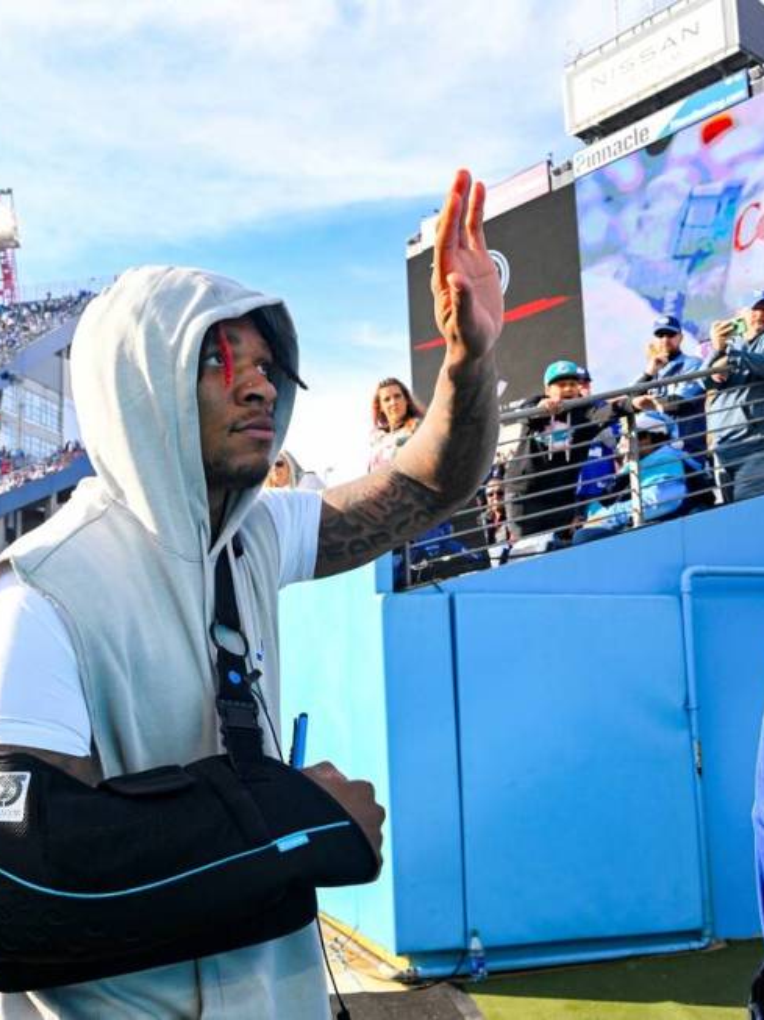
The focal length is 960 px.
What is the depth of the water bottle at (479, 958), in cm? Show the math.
Edge pixels: (473, 929), (479, 981)
True span ≈ 27.6 cm
Span in pixels = √((479 − 473)² + (981 − 929)²) = 52 px
Depth = focal length × true span ÷ span in pixels = 960 × 27.6 ÷ 52 = 509.5 cm
